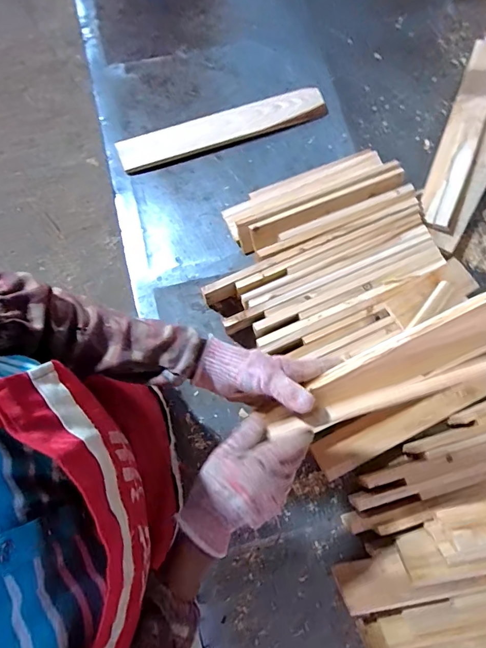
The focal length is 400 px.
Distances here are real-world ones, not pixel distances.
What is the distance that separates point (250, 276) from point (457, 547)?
53.2cm

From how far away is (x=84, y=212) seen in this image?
151.4 centimetres

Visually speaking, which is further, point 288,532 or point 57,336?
point 288,532

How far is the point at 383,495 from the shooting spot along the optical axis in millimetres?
640

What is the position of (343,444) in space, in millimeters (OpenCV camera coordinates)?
(179, 214, 699)

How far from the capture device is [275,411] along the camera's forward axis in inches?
19.58

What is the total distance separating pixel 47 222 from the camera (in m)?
1.52

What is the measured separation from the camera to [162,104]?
867 millimetres

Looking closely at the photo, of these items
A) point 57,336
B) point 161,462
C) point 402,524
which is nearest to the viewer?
point 57,336

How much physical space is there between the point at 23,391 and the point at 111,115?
782mm

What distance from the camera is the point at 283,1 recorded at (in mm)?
935

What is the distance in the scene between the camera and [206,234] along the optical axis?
810 millimetres

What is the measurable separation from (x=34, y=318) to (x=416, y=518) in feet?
2.04

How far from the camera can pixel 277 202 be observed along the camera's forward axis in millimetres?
769

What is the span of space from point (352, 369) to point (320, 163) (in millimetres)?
550

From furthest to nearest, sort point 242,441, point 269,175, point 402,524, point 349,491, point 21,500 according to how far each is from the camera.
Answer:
point 269,175, point 349,491, point 402,524, point 242,441, point 21,500

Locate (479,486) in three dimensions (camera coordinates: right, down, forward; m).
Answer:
(0.386, 0.265, 0.637)

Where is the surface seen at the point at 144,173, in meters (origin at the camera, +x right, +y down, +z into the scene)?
(-0.201, -0.309, 0.827)

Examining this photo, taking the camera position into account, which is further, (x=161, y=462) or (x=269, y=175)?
(x=269, y=175)

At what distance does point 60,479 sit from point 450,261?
0.69 meters

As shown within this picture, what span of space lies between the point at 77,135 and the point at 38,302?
1.49m

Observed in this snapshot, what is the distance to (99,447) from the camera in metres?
0.28

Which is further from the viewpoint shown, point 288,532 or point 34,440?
point 288,532
